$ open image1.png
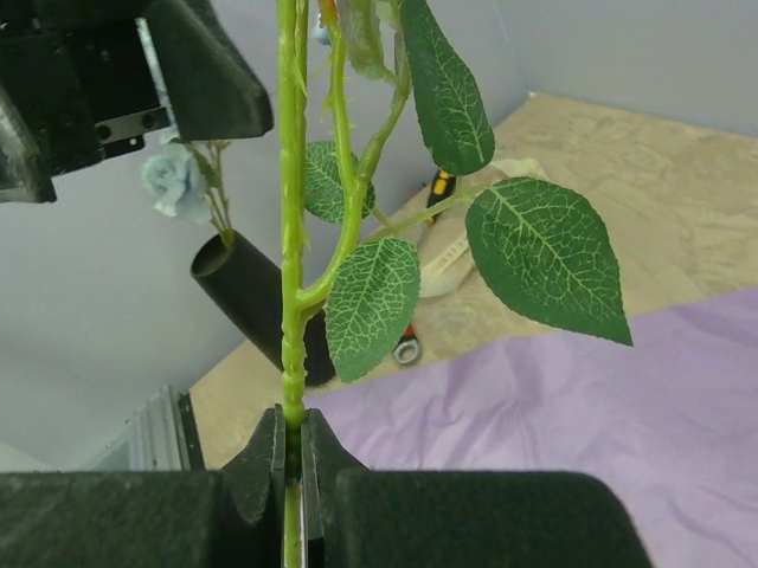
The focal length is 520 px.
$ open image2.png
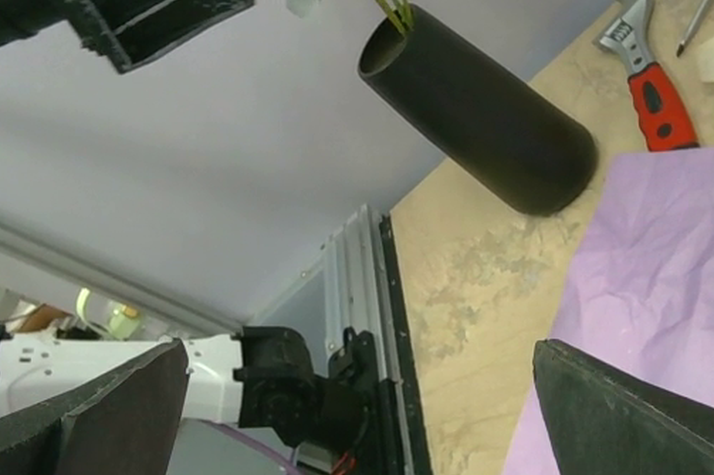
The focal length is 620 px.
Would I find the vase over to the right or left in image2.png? right
